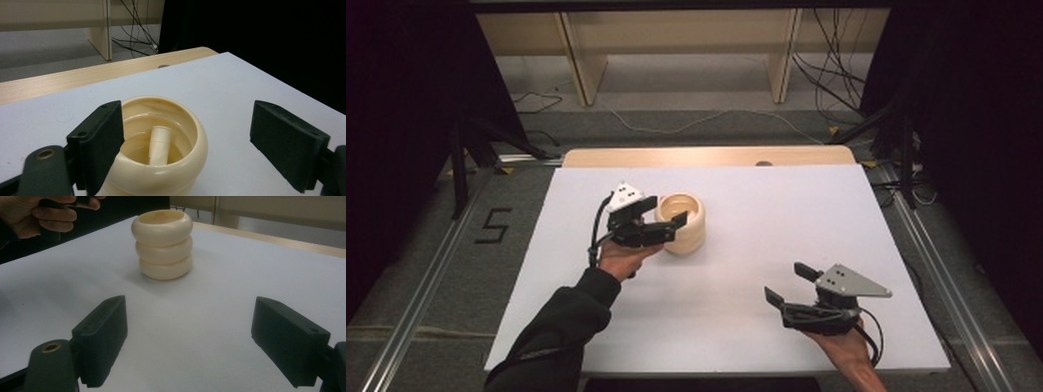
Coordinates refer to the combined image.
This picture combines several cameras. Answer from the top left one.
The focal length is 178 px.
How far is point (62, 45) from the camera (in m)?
1.868
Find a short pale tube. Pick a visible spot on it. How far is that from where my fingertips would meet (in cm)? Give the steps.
Where the fingertips would meet: pixel (188, 109), depth ~ 11.4 cm
Short pale tube: pixel (160, 145), depth ~ 19.7 cm
Ahead = object depth - fingertip depth = 19.7 - 11.4 = 8.3 cm
Right of the fingertips ~ -2.4 cm
Down from the fingertips ~ 4.5 cm
Distance = sqrt(ahead**2 + right**2 + down**2) = sqrt(8.3**2 + (-2.4)**2 + 4.5**2) = 9.7 cm
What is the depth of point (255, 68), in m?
0.537
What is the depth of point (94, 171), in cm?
6.7
